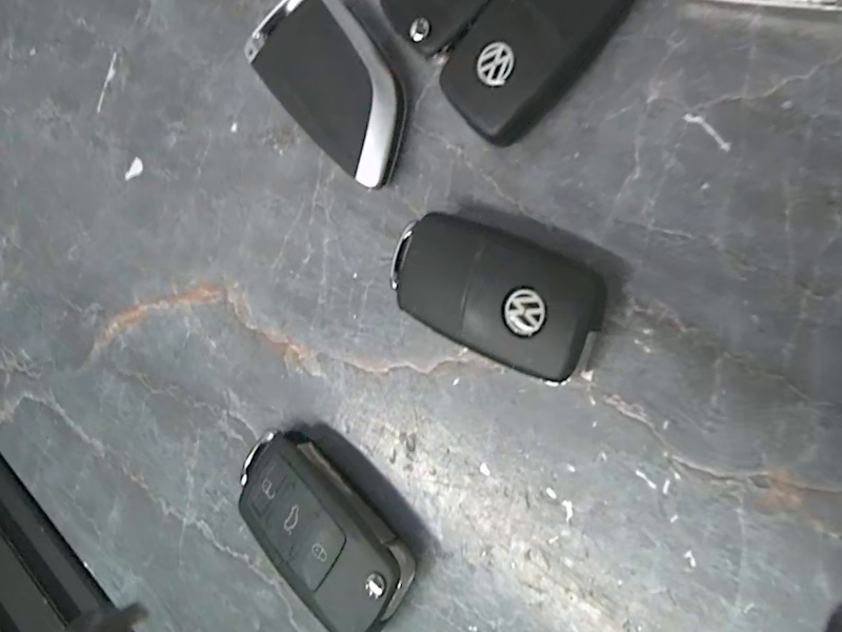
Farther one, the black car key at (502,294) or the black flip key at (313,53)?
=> black flip key
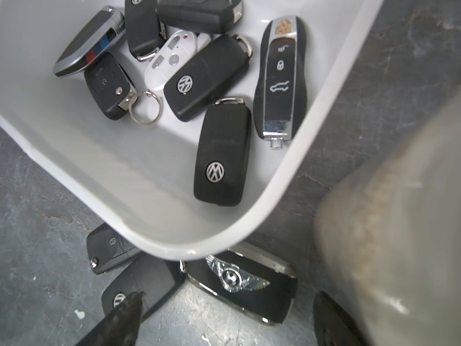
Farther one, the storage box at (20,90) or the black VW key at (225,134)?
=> storage box
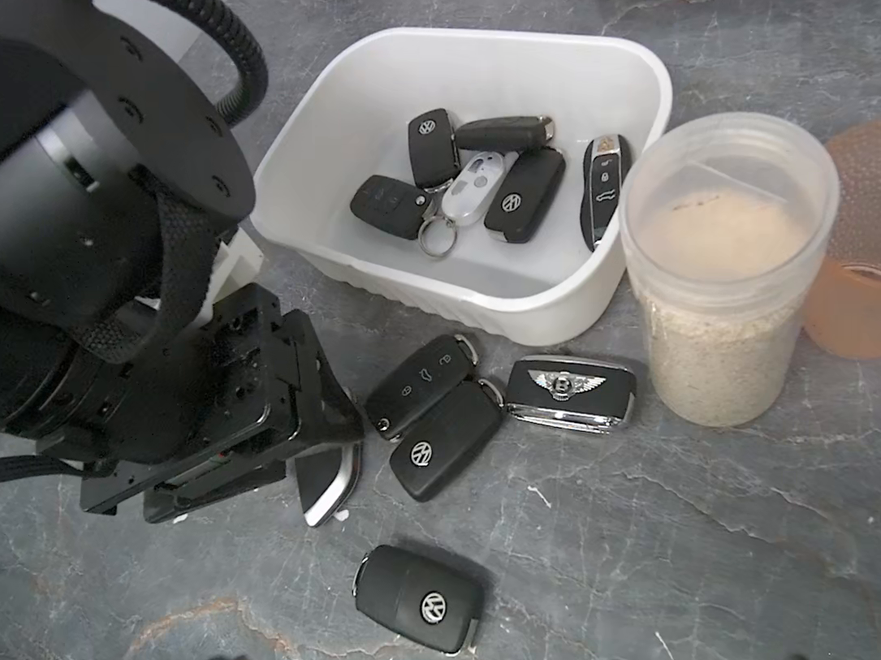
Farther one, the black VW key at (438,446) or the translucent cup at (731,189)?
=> black VW key
